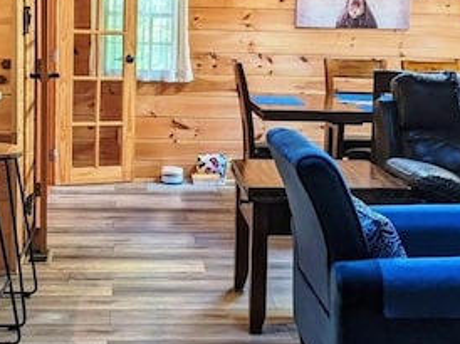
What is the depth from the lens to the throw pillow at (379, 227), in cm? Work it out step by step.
Edge pixels: (353, 196), (378, 258)
Actual span parallel to the image plane ≈ 19.6 cm
Span in pixels = √((378 - 353)² + (258 - 196)²) = 67 px
Focal length ≈ 720 px
Distance from the camera = focal length · actual span / span in pixels = 720 · 19.6 / 67 = 210.6 cm
